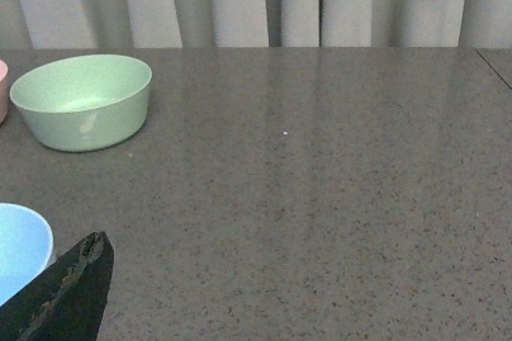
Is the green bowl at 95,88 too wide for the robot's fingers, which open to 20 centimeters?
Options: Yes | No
No
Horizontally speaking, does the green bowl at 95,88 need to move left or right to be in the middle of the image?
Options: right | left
right
